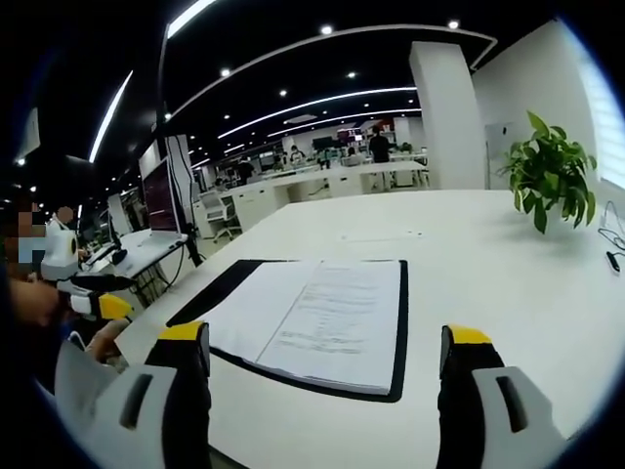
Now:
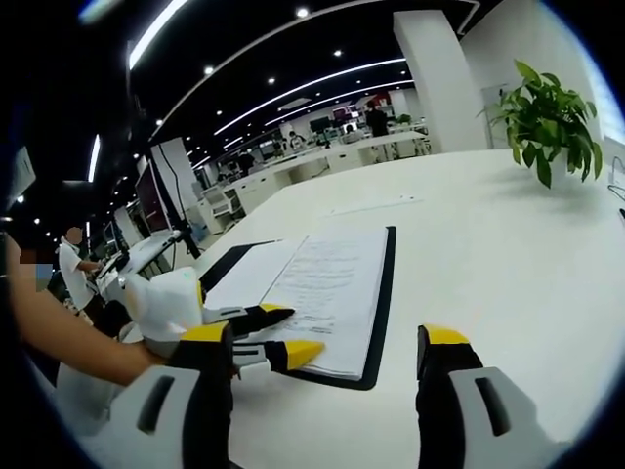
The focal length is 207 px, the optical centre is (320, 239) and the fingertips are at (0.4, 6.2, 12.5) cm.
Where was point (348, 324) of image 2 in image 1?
[374, 347]
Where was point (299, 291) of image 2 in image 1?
[322, 314]
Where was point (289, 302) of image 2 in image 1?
[313, 323]
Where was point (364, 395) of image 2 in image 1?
[392, 407]
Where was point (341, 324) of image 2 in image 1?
[367, 347]
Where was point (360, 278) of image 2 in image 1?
[381, 307]
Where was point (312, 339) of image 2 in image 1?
[341, 359]
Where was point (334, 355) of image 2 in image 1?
[362, 372]
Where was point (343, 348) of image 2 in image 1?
[370, 367]
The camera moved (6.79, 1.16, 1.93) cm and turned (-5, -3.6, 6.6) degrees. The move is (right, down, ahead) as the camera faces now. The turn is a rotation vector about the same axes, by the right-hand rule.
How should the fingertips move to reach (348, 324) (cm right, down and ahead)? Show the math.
Same point in image 1: (374, 347)
Lens distortion: too large to triangulate
Depth by eye ≈ 22.5 cm
Right of the camera ≈ 3.3 cm
Down from the camera ≈ 9.8 cm
From the fingertips = (right, down, depth) − fingertips = (3.3, 9.8, 22.5) − (0.4, 6.2, 12.5) = (2.9, 3.6, 10.0) cm
Between the fingers? no
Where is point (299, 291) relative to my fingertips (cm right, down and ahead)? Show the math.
Same point in image 1: (322, 314)
Lens distortion: small
With the camera's turn undone = (322, 314) rotated by (5, 3.6, -6.6) degrees = (342, 293)
Disparity in x = 342 − 299 = 43 px
Pixels from centre = 342 − 320 = 22 px
Depth = (focal length × move right − pixels from centre × move ahead) / disparity = (207 × 6.79 − 22 × 1.93) / 43 = (1405.53 − 42.46) / 43 = 1363.07 / 43 = 31.7 cm
Right of the camera ≈ -3.4 cm
Down from the camera ≈ 8.1 cm
From the fingertips = (right, down, depth) − fingertips = (-3.4, 8.1, 31.7) − (0.4, 6.2, 12.5) = (-3.8, 1.9, 19.2) cm
Between the fingers? no
